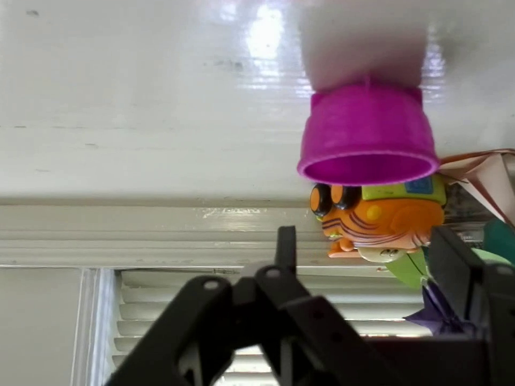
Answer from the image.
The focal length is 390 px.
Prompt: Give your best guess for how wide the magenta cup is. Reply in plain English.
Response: A grasp on the magenta cup requires a jaw opening of about 50 mm.

